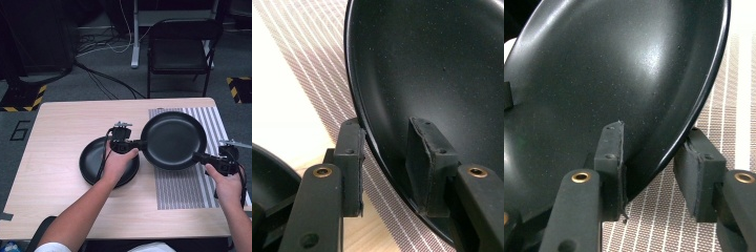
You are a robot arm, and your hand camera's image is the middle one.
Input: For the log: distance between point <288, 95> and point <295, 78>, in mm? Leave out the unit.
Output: 24
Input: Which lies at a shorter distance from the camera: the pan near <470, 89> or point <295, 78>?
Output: pan near <470, 89>
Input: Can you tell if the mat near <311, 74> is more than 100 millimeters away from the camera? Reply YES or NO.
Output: YES
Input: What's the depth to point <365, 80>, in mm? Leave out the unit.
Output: 110
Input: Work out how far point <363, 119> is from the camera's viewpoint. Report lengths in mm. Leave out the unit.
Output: 95
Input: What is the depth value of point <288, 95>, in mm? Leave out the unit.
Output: 222
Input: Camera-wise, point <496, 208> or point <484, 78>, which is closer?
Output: point <496, 208>
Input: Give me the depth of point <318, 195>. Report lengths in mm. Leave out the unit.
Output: 58
